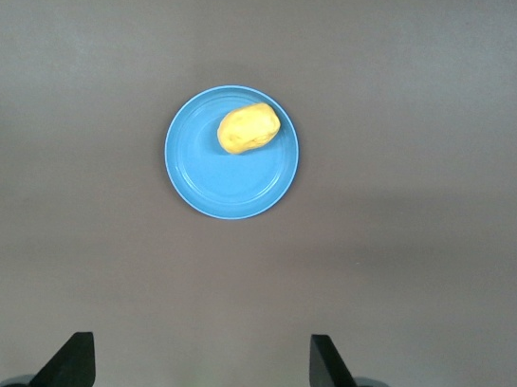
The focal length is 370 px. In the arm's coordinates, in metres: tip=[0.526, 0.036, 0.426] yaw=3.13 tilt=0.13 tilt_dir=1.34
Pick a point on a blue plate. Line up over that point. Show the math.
Blue plate: at (222, 184)
Spot straight below the gripper: (228, 181)
Error right in the image ≈ -0.009 m
Error up in the image ≈ -0.004 m
Image right, in the arm's axes = (cos(yaw), sin(yaw)) = (cos(3.13), sin(3.13)) = (-1.000, 0.012)
Image up, in the arm's axes = (-sin(yaw), cos(yaw)) = (-0.012, -1.000)
Move = error right × image right + error up × image up = -0.009 × (-1.000, 0.012) + (-0.004) × (-0.012, -1.000) = (0.009, 0.004) m
New position = tip + move = (0.526, 0.036) + (0.009, 0.004) = (0.535, 0.040) m
Distance to move = √(0.009² + 0.004²) = 0.010 m
Lined up already (within 0.02 m)? 0.010 < 0.02, so yes
